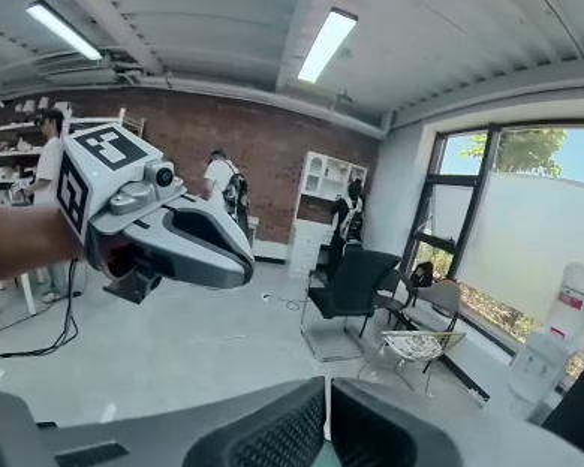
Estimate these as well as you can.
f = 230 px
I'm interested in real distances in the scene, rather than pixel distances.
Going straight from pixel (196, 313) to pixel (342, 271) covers 1.68 m.
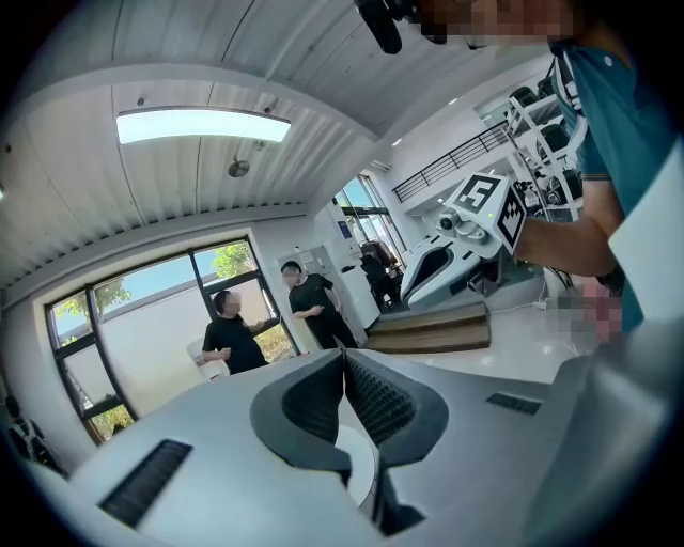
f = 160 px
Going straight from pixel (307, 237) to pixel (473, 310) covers 3.46 m.
